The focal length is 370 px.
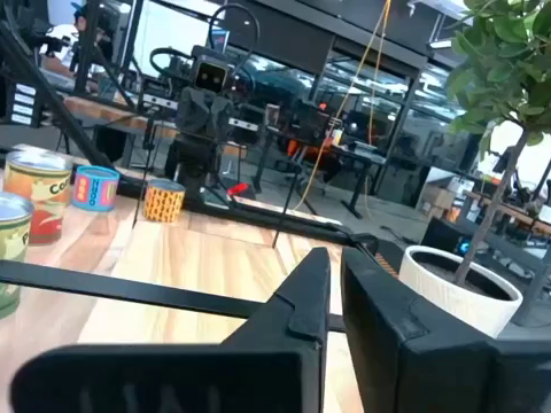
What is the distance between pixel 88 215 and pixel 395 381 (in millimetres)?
576

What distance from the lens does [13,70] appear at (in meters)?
0.691

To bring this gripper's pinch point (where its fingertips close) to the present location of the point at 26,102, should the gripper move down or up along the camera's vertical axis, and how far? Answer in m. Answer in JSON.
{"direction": "up", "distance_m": 0.230}

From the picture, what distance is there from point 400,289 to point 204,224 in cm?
60.7

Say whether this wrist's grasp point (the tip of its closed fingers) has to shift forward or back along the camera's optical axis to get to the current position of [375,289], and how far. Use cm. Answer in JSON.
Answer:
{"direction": "back", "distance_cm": 3.3}

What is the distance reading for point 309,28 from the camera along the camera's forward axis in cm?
329.3

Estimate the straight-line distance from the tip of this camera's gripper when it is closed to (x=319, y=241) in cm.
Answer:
64.3

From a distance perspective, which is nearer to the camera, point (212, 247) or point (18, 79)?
point (212, 247)

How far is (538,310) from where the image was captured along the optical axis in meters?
2.871

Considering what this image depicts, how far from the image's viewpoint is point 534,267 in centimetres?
288.0

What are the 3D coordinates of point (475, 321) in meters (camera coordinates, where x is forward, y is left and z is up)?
(0.359, -0.202, -0.116)

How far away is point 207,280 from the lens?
0.393 m

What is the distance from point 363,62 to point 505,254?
7.539 feet

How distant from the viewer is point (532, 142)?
0.368m

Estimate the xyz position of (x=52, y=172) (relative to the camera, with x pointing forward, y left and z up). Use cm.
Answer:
(46.0, 26.2, 4.0)

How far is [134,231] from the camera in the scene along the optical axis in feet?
1.477

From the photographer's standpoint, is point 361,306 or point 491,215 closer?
point 361,306

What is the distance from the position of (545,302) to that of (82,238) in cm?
366.7

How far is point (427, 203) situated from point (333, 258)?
154.38 inches

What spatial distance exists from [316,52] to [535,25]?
3.292 metres

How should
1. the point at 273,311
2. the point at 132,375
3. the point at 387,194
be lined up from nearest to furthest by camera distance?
the point at 132,375
the point at 273,311
the point at 387,194

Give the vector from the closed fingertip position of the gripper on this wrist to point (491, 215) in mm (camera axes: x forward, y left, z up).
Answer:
(275, -213, 9)

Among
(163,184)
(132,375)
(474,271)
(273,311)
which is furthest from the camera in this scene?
(163,184)

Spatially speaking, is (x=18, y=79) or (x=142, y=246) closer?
(x=142, y=246)

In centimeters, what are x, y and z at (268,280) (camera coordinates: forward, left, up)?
(42.8, 0.8, -8.4)

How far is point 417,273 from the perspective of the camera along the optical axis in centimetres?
38.9

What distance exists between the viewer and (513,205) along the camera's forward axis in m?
3.093
